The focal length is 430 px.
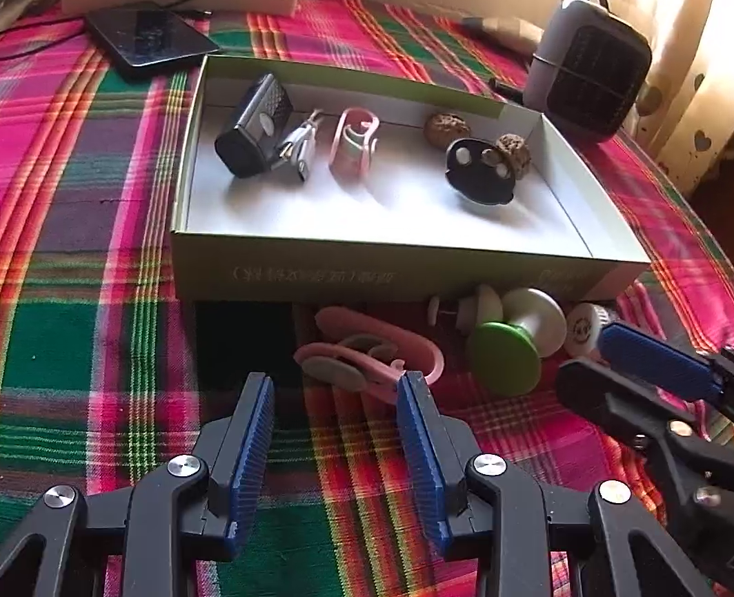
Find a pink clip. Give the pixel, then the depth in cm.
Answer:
(354, 139), 22.2 cm

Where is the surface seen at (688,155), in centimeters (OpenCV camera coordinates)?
(75.3, -31.2, 73.6)

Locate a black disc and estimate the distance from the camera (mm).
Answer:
(477, 170), 231 mm

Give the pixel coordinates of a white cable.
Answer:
(297, 142)

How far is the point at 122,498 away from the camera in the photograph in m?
0.07

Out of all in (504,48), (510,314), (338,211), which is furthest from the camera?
(504,48)

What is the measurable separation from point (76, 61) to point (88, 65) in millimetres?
16

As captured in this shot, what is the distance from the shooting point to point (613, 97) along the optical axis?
327mm

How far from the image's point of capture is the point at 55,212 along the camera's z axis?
15.4cm

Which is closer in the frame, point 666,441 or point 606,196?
point 666,441

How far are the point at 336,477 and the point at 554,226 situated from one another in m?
0.21

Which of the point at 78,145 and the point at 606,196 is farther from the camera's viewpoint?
the point at 606,196

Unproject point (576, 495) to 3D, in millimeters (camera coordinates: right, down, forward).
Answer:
(45, 42, 75)

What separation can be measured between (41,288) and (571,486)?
23.1 centimetres

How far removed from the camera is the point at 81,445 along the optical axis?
4.29 inches

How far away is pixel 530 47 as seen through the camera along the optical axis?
473mm

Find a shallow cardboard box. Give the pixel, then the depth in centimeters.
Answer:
[404,277], 16.2 centimeters

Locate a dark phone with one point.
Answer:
[152,35]

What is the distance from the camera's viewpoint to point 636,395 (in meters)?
0.12

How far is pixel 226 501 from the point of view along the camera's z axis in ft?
0.24

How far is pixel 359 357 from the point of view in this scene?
0.469ft

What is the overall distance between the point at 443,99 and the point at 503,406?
0.20m
